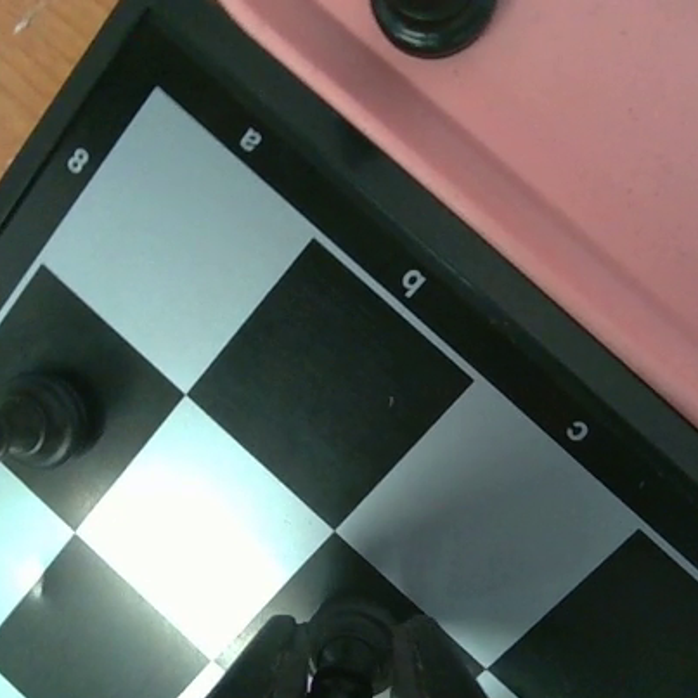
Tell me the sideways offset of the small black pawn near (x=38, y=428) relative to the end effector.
Left 4.9 cm
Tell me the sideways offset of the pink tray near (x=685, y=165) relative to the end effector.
Right 4.9 cm
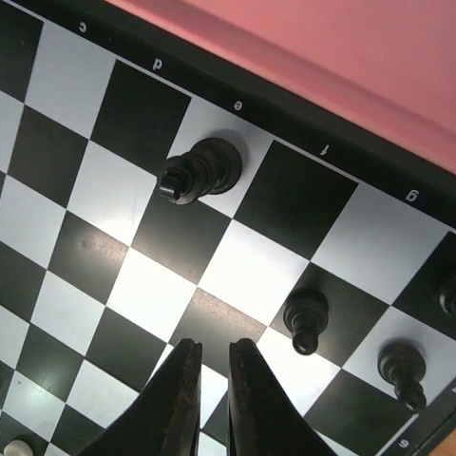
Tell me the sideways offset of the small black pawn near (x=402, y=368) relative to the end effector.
Right 6.2 cm
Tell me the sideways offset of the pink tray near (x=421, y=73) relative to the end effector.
Right 6.5 cm
